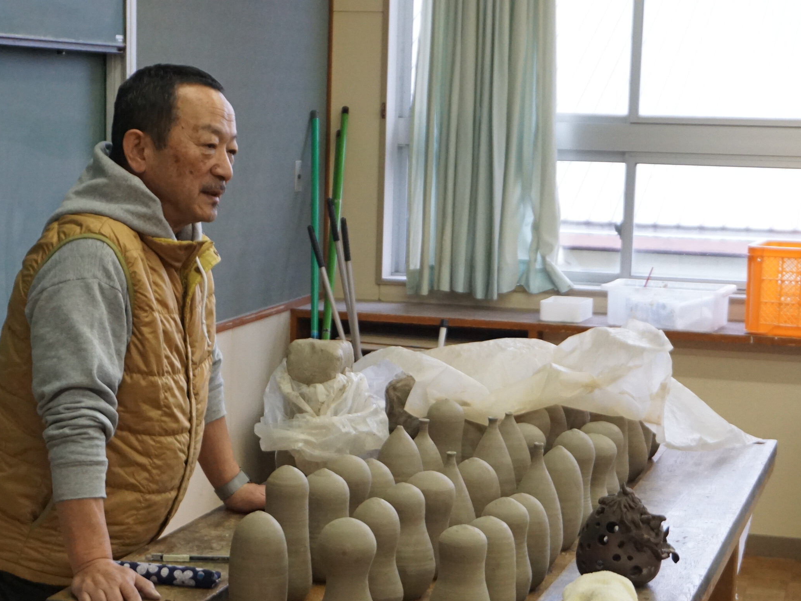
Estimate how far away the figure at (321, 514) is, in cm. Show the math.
Endpoints: (321, 468), (324, 580)
Physical size ≈ 18.4 cm
Size in the image = sqrt((324 - 321)^2 + (580 - 468)^2) = 112 px
Focal length ≈ 1790 px
Distance from the camera = focal length * physical size / size in the image = 1790 * 18.4 / 112 = 294.1 cm
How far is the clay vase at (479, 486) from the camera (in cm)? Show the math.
Endpoints: (462, 461), (482, 514)
Physical size ≈ 10.2 cm
Size in the image = sqrt((482 - 462)^2 + (514 - 461)^2) = 57 px
Distance from the camera = focal length * physical size / size in the image = 1790 * 10.2 / 57 = 320.3 cm
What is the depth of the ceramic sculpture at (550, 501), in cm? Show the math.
Endpoints: (530, 449), (559, 553)
Physical size ≈ 18.3 cm
Size in the image = sqrt((559 - 530)^2 + (553 - 449)^2) = 108 px
Distance from the camera = focal length * physical size / size in the image = 1790 * 18.3 / 108 = 303.3 cm
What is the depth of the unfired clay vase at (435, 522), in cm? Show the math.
Endpoints: (408, 479), (437, 563)
Physical size ≈ 14.8 cm
Size in the image = sqrt((437 - 408)^2 + (563 - 479)^2) = 89 px
Distance from the camera = focal length * physical size / size in the image = 1790 * 14.8 / 89 = 297.7 cm
